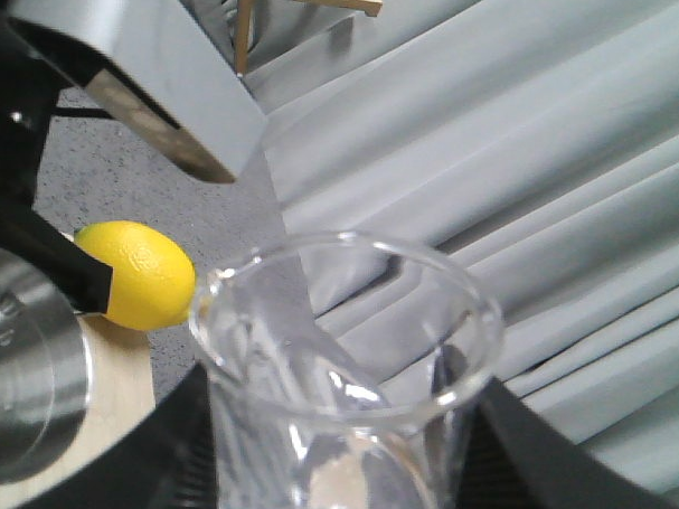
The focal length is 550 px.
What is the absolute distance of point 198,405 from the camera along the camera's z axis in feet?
0.295

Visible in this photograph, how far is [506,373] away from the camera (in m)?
0.593

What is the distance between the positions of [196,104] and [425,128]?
2.309ft

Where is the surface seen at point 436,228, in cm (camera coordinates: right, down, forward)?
(12.5, -3.3, 70.1)

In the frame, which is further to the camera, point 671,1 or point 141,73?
point 671,1

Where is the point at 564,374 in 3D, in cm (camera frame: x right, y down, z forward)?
(23.0, 12.2, 56.7)

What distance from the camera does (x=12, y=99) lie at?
0.140 m

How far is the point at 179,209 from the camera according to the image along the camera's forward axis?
57.6 centimetres

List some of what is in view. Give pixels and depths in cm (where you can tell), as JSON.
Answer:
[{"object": "jigger", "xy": [25, 373], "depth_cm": 11.7}, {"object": "clear glass beaker", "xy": [343, 351]}]

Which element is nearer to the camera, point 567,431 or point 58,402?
point 58,402

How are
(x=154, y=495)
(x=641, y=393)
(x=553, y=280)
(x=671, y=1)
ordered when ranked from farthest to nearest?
1. (x=671, y=1)
2. (x=553, y=280)
3. (x=641, y=393)
4. (x=154, y=495)

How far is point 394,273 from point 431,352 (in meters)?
0.019

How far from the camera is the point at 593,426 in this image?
0.559 meters

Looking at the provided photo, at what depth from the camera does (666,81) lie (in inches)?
24.28

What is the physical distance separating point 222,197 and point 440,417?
619mm

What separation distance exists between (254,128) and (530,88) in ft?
2.290

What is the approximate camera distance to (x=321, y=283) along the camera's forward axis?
0.396ft

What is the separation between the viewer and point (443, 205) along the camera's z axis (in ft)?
2.298
